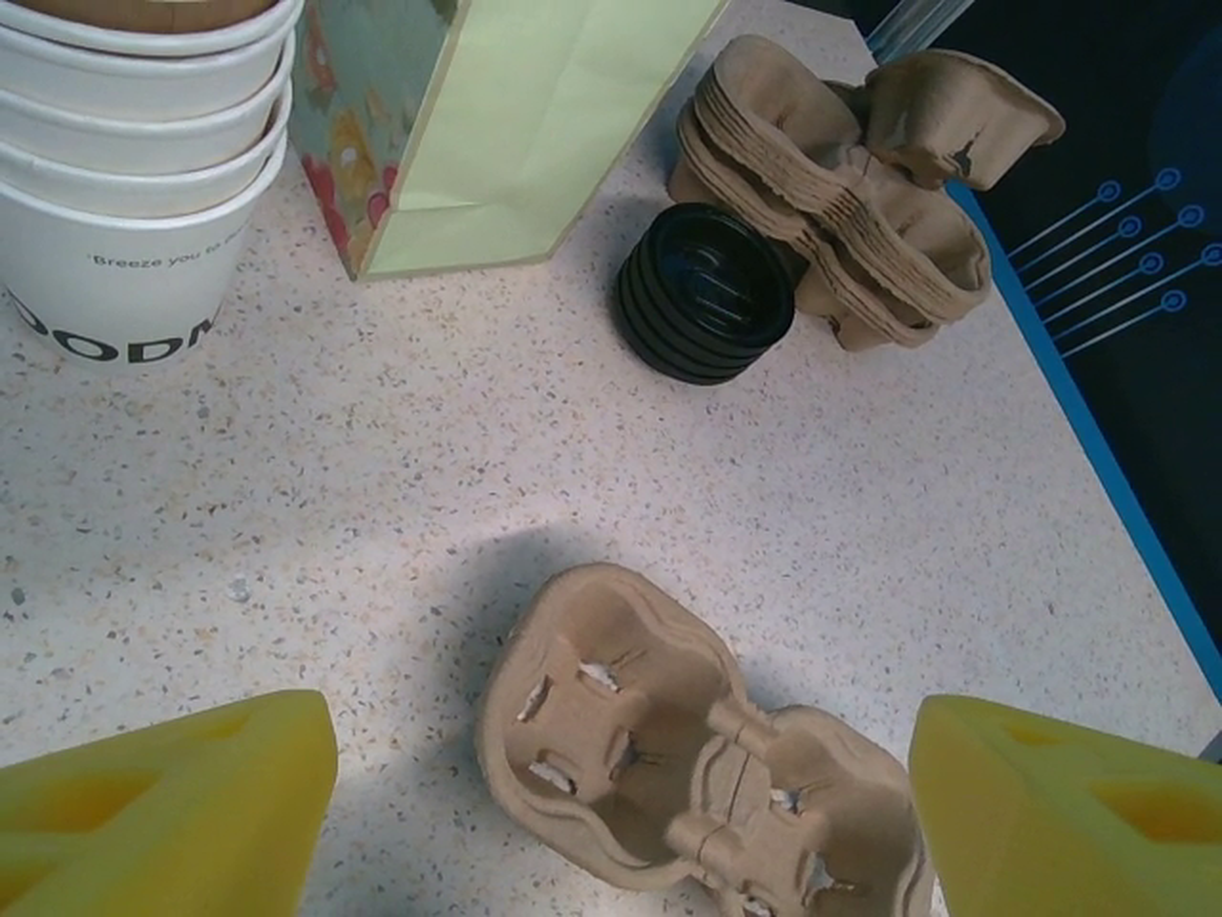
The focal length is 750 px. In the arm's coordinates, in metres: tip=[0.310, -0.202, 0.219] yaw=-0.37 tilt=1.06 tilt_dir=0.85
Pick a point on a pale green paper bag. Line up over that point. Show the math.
Pale green paper bag: at (461, 128)
Spot straight below the gripper: (313, 801)
Gap right in the image ≈ -0.008 m, after correcting for the viewing angle (in raw pixels, the point is right of the landing spot)
Gap up in the image ≈ 0.221 m
Image right, in the arm's axes = (cos(yaw), sin(yaw)) = (cos(-0.37), sin(-0.37)) = (0.932, -0.362)
Image up, in the arm's axes = (-sin(yaw), cos(yaw)) = (0.362, 0.932)
Move = gap right × image right + gap up × image up = -0.008 × (0.932, -0.362) + 0.221 × (0.362, 0.932) = (0.073, 0.209) m
New position = tip + move = (0.310, -0.202) + (0.073, 0.209) = (0.383, 0.007) m
Distance to move = √(0.073² + 0.209²) = 0.221 m
Already lined up (within 0.02 m)? 0.221 ≥ 0.02, so no
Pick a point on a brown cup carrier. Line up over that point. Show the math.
Brown cup carrier: at (951, 115)
Spot straight below the gripper: (313, 801)
Gap right in the image ≈ 0.242 m
Gap up in the image ≈ 0.342 m
Image right, in the arm's axes = (cos(yaw), sin(yaw)) = (cos(-0.37), sin(-0.37)) = (0.932, -0.362)
Image up, in the arm's axes = (-sin(yaw), cos(yaw)) = (0.362, 0.932)
Move = gap right × image right + gap up × image up = 0.242 × (0.932, -0.362) + 0.342 × (0.362, 0.932) = (0.349, 0.231) m
New position = tip + move = (0.310, -0.202) + (0.349, 0.231) = (0.659, 0.029) m
Distance to move = √(0.349² + 0.231²) = 0.419 m
Already lined up (within 0.02 m)? 0.419 ≥ 0.02, so no
